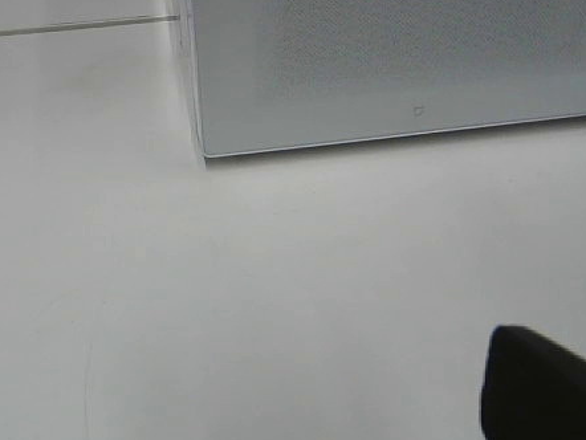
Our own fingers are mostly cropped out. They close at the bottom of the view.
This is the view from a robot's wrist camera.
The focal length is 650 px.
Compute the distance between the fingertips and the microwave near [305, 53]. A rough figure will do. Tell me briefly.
The gap is 0.39 meters.

